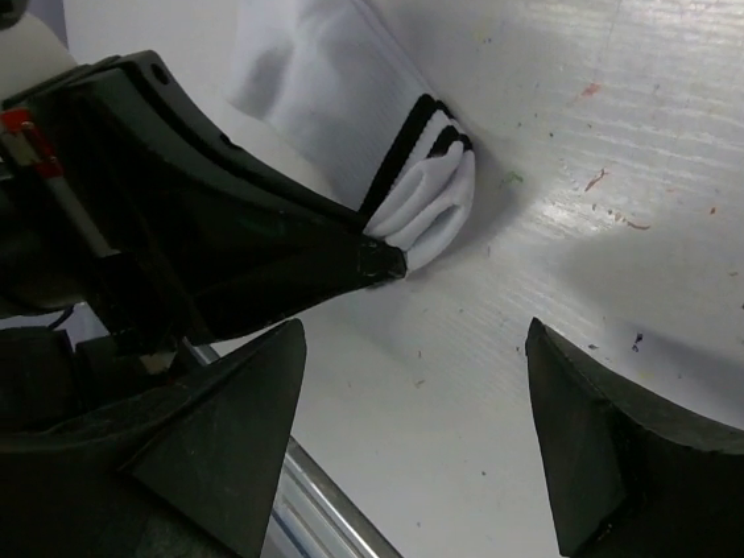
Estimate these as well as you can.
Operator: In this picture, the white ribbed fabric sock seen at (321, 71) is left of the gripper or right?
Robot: Left, I think.
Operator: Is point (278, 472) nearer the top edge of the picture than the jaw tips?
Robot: No.
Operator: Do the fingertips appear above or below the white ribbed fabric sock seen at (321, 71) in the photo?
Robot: The fingertips appear below the white ribbed fabric sock seen at (321, 71) in the photo.
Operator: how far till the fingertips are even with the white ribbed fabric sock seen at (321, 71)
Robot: Estimated 0.140m.
